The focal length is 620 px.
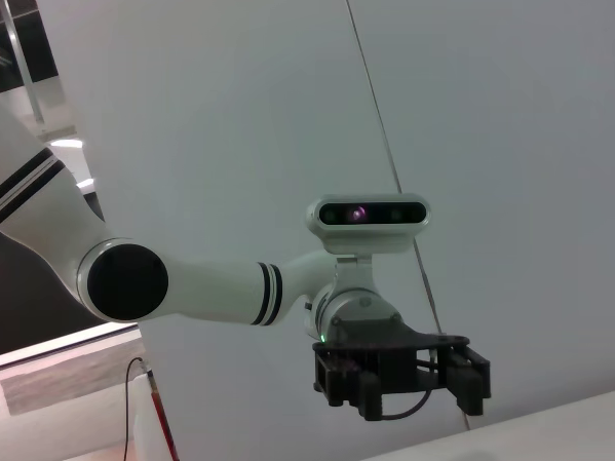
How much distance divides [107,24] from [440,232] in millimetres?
511

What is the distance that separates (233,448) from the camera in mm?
810

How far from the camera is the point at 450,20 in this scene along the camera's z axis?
80.6 centimetres

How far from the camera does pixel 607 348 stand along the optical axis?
817 mm

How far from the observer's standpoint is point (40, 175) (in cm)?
47.0

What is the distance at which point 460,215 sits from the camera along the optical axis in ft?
2.68

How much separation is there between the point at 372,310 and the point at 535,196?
1.332 feet

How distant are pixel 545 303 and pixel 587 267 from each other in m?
0.07

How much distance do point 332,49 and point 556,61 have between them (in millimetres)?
291

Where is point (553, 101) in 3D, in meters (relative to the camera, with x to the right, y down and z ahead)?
(0.320, -0.168, 0.807)

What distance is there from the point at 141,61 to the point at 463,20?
421 mm

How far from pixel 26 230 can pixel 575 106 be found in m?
0.67

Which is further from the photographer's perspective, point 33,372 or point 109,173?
point 33,372

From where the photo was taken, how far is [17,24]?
14.095 ft

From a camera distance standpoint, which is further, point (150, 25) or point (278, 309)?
point (150, 25)

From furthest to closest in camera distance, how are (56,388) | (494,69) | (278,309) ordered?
(56,388) > (494,69) > (278,309)

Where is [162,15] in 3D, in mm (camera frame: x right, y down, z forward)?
(-186, -277, 812)

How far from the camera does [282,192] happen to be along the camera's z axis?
0.82 meters

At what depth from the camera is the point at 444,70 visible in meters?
0.81

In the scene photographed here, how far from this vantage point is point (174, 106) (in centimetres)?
81.7

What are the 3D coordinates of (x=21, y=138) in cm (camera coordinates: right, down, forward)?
(-21.2, -6.9, 47.1)

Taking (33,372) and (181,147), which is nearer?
(181,147)

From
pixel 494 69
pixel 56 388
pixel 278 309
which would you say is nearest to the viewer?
pixel 278 309
